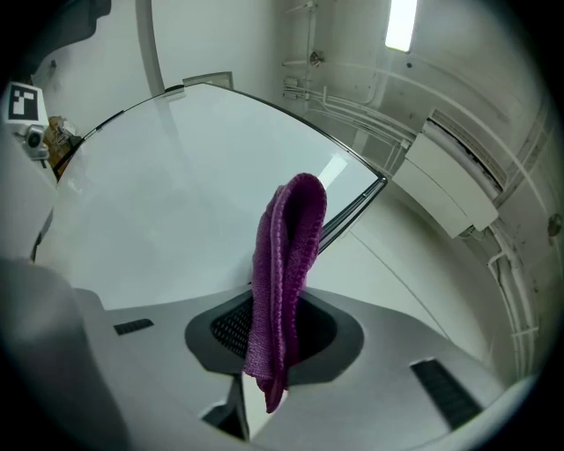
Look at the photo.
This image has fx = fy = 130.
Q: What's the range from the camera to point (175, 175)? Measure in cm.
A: approx. 19.5 cm
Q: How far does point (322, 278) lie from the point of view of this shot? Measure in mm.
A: approx. 796 mm
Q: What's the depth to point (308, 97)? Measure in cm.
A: approx. 148.5 cm
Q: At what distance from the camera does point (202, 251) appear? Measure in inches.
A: approx. 5.3 in
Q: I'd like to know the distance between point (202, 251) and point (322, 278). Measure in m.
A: approx. 0.834 m
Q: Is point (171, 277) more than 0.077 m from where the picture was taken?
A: yes
